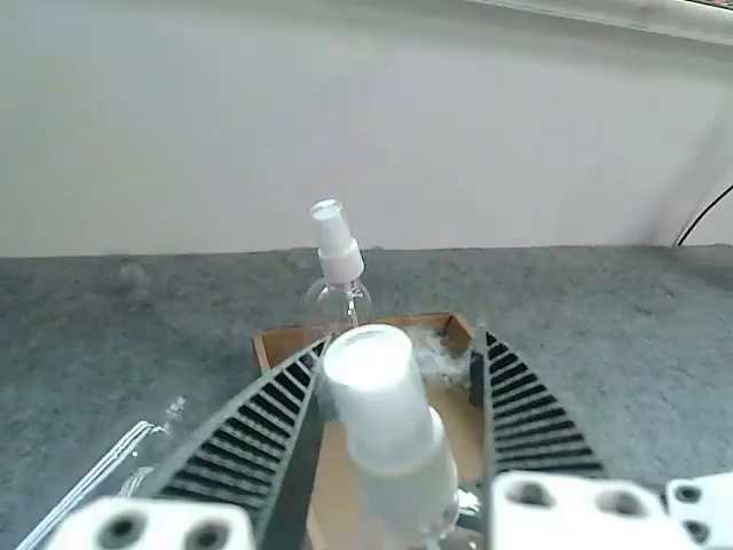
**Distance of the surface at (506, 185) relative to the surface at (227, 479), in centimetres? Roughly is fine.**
~50 centimetres

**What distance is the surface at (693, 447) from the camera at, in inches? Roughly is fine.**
~14 inches

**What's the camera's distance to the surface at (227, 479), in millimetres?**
~86 millimetres

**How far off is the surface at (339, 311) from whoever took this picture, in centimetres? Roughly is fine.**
~30 centimetres

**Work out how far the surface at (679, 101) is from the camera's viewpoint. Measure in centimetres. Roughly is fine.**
~55 centimetres

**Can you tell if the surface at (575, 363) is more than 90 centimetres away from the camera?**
No

